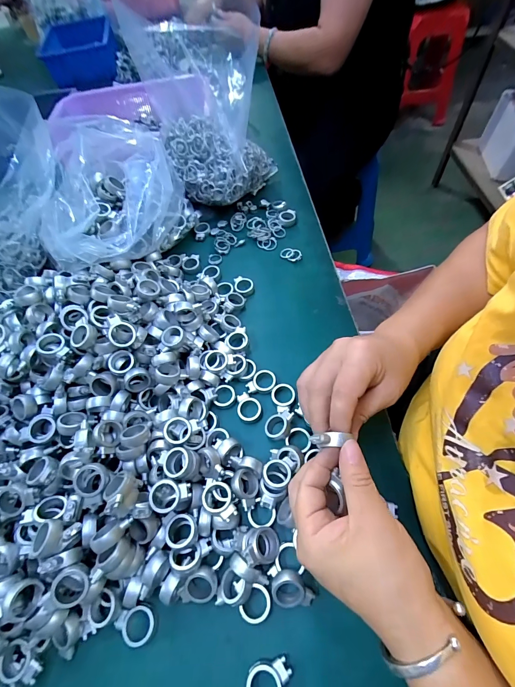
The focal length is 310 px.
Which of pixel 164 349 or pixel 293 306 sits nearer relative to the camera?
pixel 164 349

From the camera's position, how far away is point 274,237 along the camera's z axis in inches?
18.24

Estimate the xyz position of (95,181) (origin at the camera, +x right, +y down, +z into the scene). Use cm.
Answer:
(-20.8, -20.6, 39.9)

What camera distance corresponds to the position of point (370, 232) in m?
1.166

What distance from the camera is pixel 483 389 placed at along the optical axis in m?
0.202

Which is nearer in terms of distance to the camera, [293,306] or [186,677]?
[186,677]

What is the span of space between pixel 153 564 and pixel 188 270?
346mm

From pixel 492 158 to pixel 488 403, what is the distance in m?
1.479

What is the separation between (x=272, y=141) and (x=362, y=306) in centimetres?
38.9

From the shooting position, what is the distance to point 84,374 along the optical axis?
0.311 m

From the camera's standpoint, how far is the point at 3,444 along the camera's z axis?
0.966 ft

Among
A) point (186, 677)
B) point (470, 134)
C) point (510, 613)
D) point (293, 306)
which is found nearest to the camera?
point (510, 613)

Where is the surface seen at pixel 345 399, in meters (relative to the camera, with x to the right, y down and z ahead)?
(0.065, 0.042, 0.227)

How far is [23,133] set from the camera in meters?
0.382

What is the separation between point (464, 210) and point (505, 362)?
1.509 m

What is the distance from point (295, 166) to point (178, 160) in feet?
0.718

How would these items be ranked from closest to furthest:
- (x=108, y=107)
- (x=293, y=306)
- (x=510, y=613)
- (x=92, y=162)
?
(x=510, y=613) < (x=293, y=306) < (x=92, y=162) < (x=108, y=107)

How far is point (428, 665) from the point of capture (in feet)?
0.512

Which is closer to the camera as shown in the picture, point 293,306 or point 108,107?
point 293,306

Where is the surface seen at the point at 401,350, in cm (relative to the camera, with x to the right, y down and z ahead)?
(12.0, 0.6, 25.5)

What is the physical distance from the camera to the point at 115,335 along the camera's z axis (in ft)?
1.048

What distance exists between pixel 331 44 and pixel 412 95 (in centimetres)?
106.6

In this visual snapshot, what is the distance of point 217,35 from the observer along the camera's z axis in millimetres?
715
